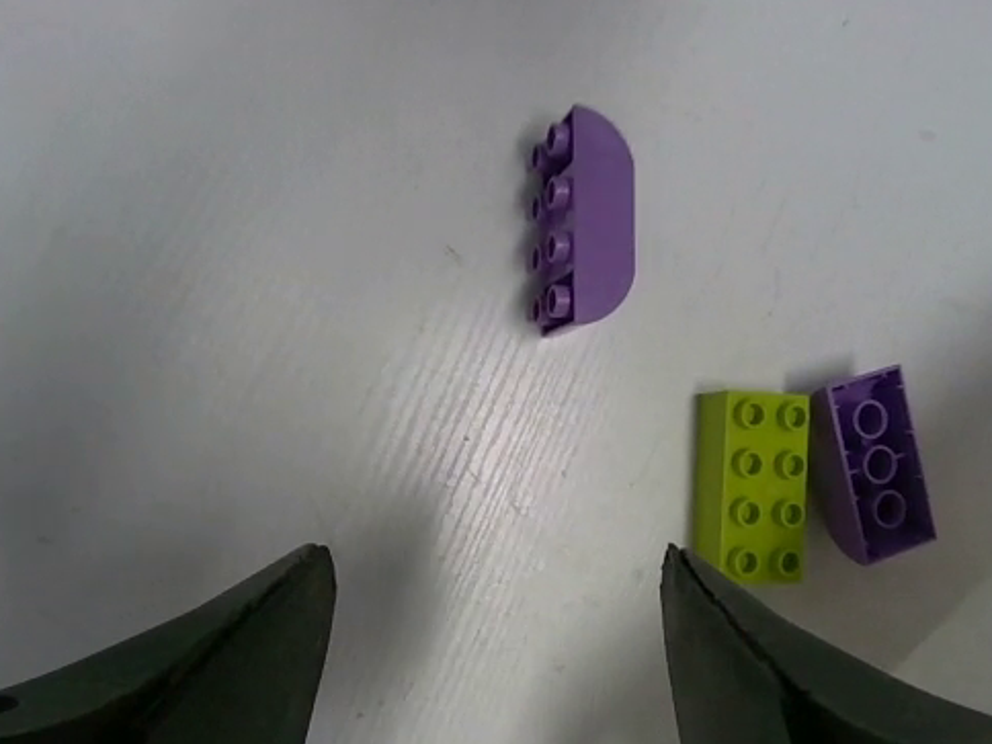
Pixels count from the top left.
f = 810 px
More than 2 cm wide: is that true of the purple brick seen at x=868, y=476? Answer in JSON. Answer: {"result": true}
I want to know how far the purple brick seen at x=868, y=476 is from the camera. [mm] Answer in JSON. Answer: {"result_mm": 274}
